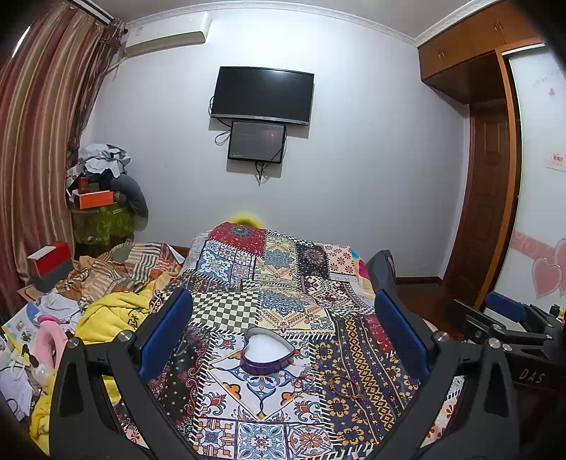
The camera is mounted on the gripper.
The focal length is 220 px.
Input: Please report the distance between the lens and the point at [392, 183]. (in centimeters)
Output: 167.2 centimeters
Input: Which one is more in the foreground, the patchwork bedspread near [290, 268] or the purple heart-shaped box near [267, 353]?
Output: the purple heart-shaped box
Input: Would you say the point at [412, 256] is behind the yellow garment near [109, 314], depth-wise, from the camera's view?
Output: yes
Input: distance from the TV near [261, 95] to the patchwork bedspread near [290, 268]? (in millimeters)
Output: 1266 millimeters
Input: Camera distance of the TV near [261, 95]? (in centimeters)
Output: 138.0 centimeters
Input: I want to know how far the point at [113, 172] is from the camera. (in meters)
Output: 1.206 meters
